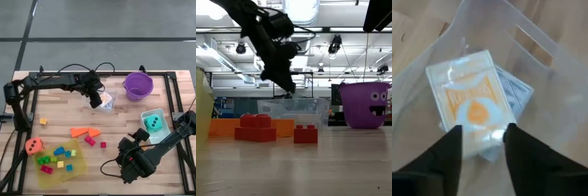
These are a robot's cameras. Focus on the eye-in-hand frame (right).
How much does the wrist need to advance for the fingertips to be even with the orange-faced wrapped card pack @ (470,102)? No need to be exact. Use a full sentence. The approach-axis offset between the TCP and the orange-faced wrapped card pack @ (470,102) is 0.07m.
